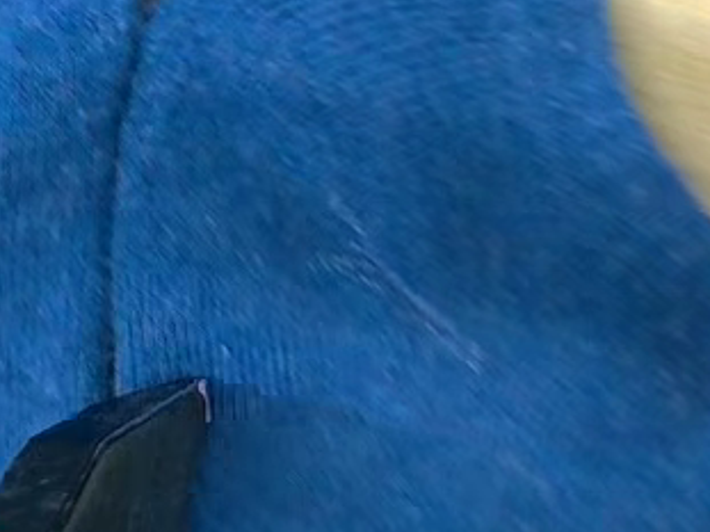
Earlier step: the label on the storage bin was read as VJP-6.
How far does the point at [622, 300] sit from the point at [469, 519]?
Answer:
3.1 centimeters.
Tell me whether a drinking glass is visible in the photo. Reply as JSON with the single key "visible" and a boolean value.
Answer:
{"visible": false}
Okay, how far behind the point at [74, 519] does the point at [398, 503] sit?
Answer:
3.2 centimeters.
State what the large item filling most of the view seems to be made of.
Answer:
Soft knitted fabric
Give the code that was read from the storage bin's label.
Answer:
VJP-6
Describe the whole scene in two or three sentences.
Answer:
A blurry close-up shows blue fabric filling most of the view, with a dark seam or fold line running down the left side and a pale streak near the middle. A dark, angular gripper finger reaches in at the lower left. A smooth, pale tan surface shows at the upper right edge.
